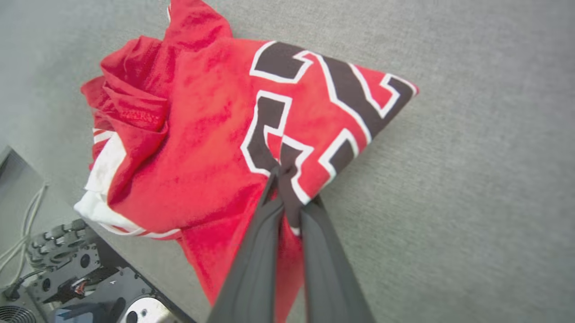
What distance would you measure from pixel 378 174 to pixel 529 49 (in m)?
0.152

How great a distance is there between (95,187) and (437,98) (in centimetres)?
26.8

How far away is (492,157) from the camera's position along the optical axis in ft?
0.448

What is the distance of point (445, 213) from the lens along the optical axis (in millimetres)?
134

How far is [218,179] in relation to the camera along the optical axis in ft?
0.466

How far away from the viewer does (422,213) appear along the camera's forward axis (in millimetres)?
137

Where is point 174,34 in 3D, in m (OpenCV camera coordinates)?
(-0.096, -0.107, 0.187)

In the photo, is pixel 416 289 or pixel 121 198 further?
pixel 121 198

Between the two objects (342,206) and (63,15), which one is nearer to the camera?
(342,206)

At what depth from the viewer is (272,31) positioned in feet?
0.635

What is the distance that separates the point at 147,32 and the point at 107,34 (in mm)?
56

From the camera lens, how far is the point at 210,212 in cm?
14.0

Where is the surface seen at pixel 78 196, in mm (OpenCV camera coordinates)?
(-195, 35, 199)

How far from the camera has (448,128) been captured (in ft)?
0.477

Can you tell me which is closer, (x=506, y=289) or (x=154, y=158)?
(x=506, y=289)

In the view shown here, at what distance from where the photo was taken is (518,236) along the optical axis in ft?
0.407

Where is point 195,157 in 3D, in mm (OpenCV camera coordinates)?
(-63, -1, 152)

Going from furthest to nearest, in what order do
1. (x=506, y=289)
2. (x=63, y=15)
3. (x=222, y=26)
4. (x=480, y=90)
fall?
1. (x=63, y=15)
2. (x=222, y=26)
3. (x=480, y=90)
4. (x=506, y=289)

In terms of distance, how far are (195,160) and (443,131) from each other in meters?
0.169

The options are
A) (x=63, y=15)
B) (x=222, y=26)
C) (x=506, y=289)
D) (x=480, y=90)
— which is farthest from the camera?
(x=63, y=15)

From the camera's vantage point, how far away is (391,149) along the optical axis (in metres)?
0.149

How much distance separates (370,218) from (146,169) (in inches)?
6.56

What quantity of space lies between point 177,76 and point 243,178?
106 millimetres
